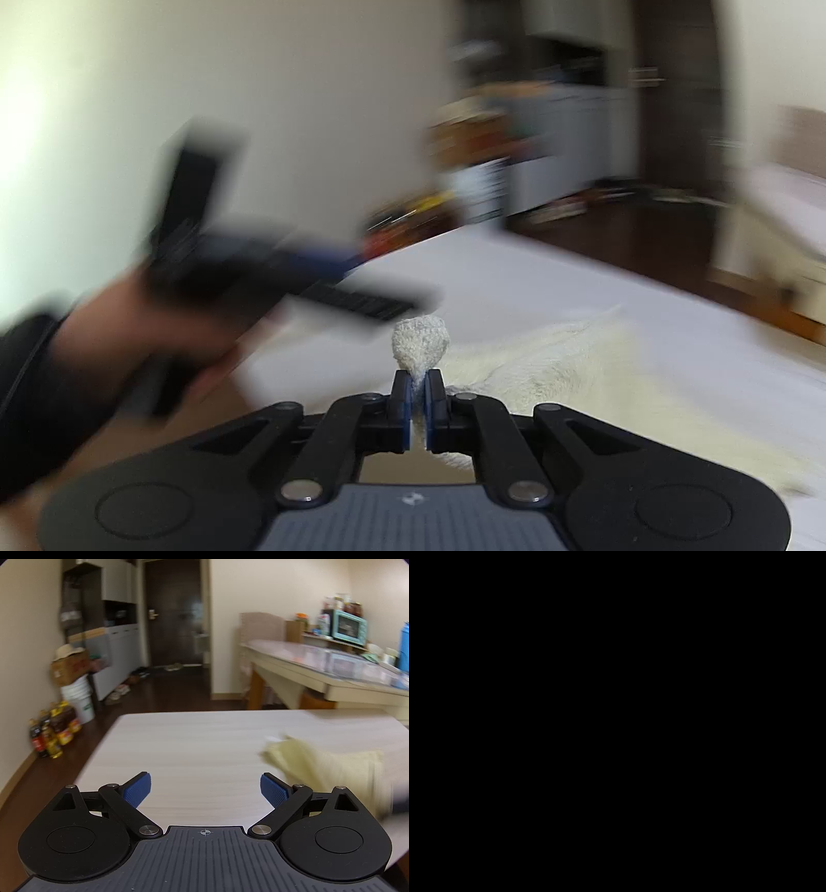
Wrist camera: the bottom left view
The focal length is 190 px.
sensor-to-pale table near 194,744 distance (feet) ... 1.1
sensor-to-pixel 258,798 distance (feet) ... 0.7
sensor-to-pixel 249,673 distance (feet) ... 5.0
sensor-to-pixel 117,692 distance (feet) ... 7.0
